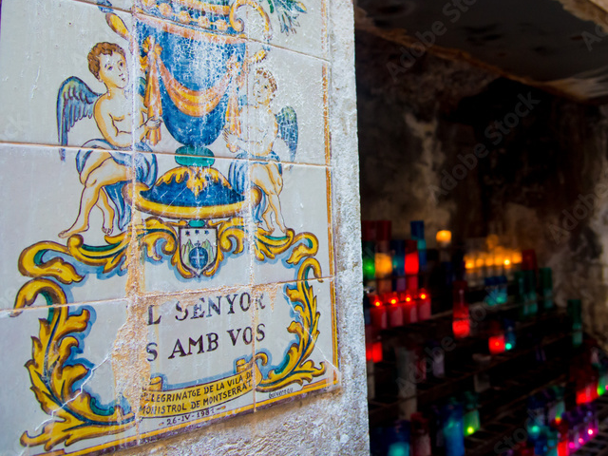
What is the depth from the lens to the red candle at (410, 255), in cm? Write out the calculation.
Opposite edges: (411, 239), (411, 275)
True span parallel to the image plane ≈ 16.9 cm
Span in the image = 275 − 239 = 36 px
Focal length ≈ 570 px
Depth = focal length × true span / span in the image = 570 × 16.9 / 36 = 267.6 cm
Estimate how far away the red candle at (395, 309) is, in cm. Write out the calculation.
Opposite edges: (391, 292), (397, 326)
True span parallel to the image plane ≈ 15.7 cm
Span in the image = √((397 − 391)² + (326 − 292)²) = 35 px
Depth = focal length × true span / span in the image = 570 × 15.7 / 35 = 255.7 cm
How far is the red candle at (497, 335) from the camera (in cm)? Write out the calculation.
Opposite edges: (496, 321), (497, 354)
True span parallel to the image plane ≈ 16.7 cm
Span in the image = √((497 − 496)² + (354 − 321)²) = 33 px
Depth = focal length × true span / span in the image = 570 × 16.7 / 33 = 288.5 cm
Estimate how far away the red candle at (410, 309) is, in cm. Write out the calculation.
Opposite edges: (409, 290), (411, 323)
True span parallel to the image plane ≈ 14.9 cm
Span in the image = √((411 − 409)² + (323 − 290)²) = 33 px
Depth = focal length × true span / span in the image = 570 × 14.9 / 33 = 257.4 cm
